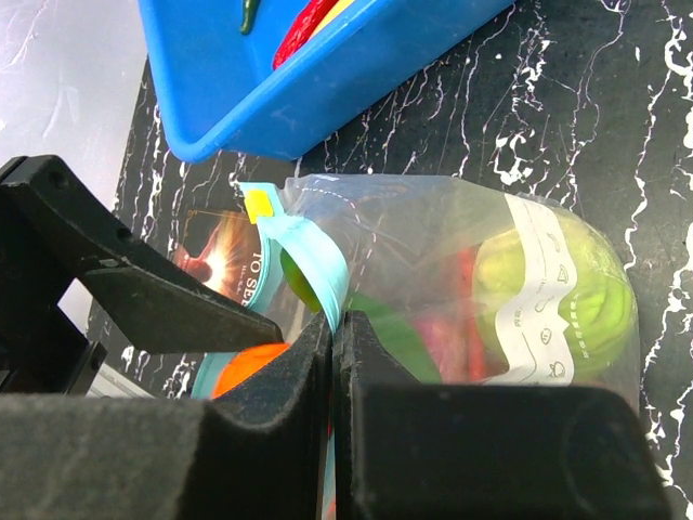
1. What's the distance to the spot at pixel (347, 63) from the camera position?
363 millimeters
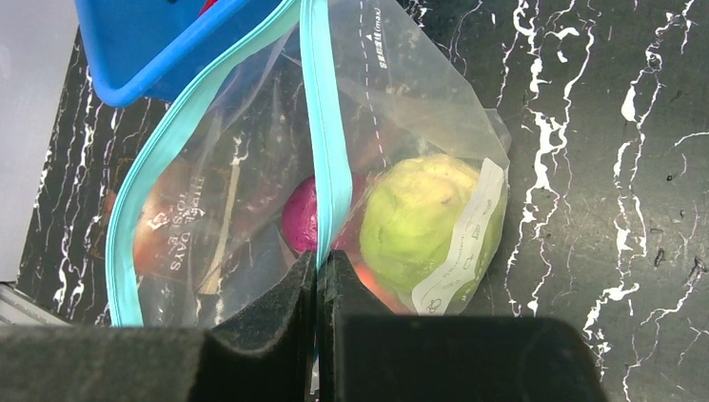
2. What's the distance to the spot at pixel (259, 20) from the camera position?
366 millimeters
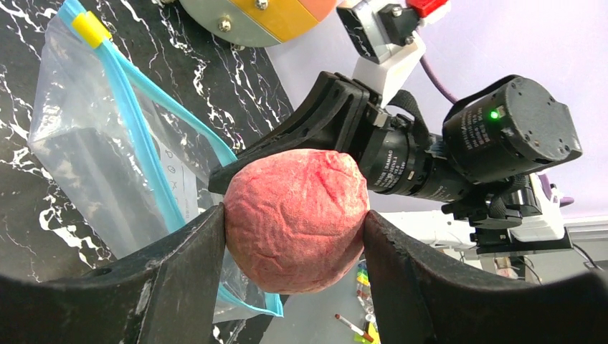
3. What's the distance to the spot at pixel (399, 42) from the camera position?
195 millimeters
